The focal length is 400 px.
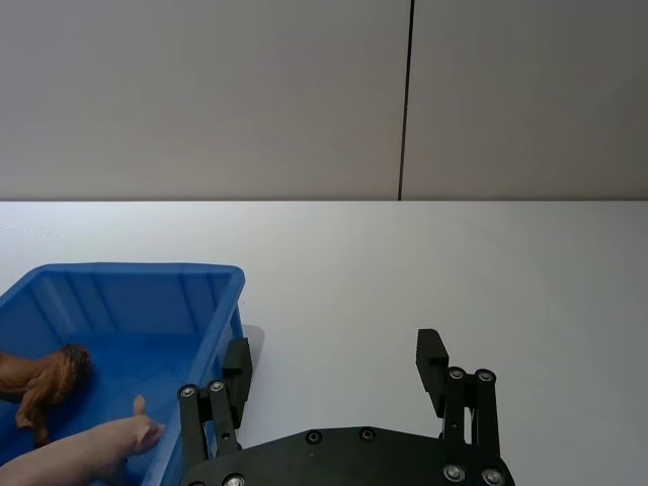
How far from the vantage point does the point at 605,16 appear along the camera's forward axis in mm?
417

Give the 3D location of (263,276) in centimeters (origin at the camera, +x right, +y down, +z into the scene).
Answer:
(-6.2, 3.6, 42.3)

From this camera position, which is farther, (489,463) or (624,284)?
(624,284)

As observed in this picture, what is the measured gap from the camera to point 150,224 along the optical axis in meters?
0.522

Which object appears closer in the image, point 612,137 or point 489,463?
point 489,463

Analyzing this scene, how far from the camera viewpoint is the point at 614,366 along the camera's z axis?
0.313 metres

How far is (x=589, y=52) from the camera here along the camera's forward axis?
1.428 feet

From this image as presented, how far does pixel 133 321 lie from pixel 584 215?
526mm

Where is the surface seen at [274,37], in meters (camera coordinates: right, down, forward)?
(-0.056, -0.239, 0.461)

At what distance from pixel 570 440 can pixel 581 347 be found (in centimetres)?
9.4

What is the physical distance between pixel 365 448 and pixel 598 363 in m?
0.295

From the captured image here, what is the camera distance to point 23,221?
0.537 meters

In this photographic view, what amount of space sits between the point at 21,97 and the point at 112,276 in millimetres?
372

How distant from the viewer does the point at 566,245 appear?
0.447m

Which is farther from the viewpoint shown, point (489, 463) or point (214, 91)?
point (214, 91)

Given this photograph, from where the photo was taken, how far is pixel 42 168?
575 mm

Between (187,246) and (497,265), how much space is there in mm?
351

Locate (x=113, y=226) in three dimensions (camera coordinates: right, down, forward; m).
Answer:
(-0.273, -0.022, 0.519)

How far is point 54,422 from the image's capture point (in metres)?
0.285

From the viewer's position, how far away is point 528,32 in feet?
1.418

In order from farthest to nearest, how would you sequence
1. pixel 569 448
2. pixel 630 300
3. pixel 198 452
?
pixel 630 300 → pixel 569 448 → pixel 198 452

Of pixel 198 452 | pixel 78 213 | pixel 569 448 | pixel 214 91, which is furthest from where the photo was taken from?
pixel 78 213

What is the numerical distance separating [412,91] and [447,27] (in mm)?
75
